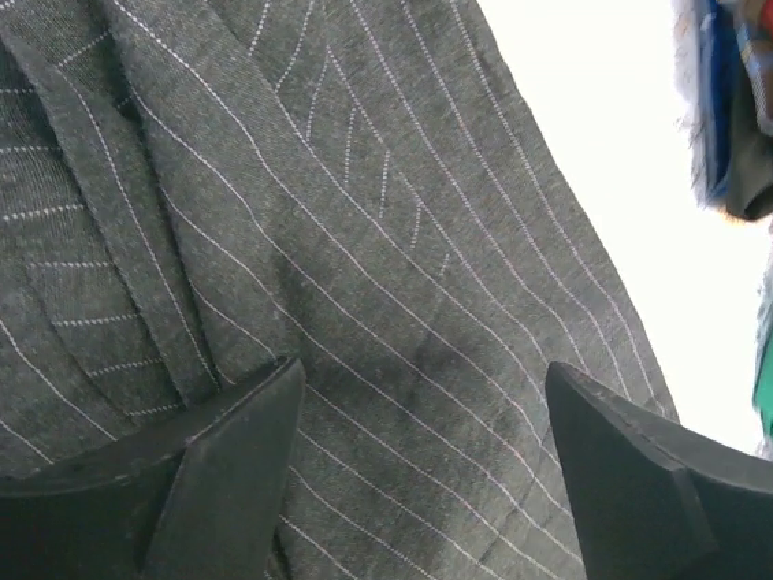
**Question:** Robot self-check: advance 3 inches in gripper direction; still short of the striped cloth near x=342, y=222? Return a boolean.
**Answer:** false

**Question:** left or right for the striped cloth near x=342, y=222
**Answer:** left

